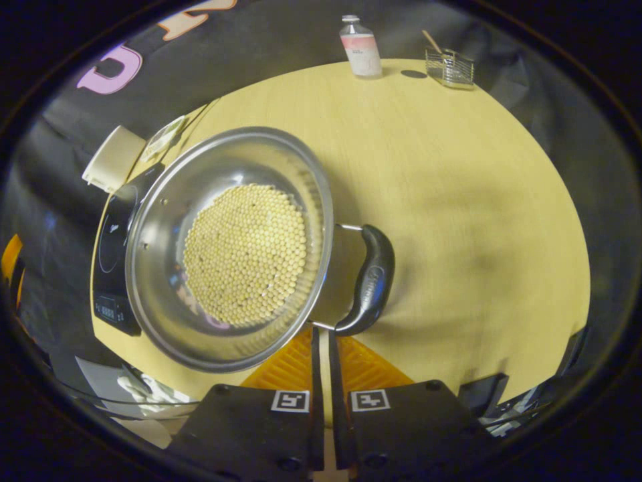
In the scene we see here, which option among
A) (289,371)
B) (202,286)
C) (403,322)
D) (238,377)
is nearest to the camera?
(289,371)

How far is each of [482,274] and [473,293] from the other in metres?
0.02

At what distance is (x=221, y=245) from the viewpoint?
0.25 meters

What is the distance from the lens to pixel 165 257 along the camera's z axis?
0.25 meters

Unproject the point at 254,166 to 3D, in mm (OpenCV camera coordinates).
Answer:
(-81, -104, 241)

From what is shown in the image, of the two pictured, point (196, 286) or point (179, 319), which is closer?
point (179, 319)

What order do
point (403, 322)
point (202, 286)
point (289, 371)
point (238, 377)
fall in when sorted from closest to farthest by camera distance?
point (289, 371), point (403, 322), point (238, 377), point (202, 286)

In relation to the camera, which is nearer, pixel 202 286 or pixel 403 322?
pixel 403 322

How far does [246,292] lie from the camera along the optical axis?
0.22 meters

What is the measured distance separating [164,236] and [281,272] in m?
0.20

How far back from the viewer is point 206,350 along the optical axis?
0.585 feet

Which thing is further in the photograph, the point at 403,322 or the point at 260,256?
the point at 260,256

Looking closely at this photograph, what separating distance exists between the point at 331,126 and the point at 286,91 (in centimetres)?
20.3

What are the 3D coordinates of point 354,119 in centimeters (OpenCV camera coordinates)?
(4.8, -20.1, 26.5)

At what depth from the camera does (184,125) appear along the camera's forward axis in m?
0.43

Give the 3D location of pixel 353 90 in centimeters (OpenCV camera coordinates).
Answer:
(5.8, -30.9, 29.3)

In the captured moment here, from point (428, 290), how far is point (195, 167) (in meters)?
0.32

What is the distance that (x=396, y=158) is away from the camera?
0.23m

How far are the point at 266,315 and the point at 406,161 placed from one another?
0.821ft

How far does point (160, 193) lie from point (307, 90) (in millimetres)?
342

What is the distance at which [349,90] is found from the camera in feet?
0.97

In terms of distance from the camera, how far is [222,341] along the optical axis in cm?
19.4

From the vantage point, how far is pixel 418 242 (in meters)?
0.19
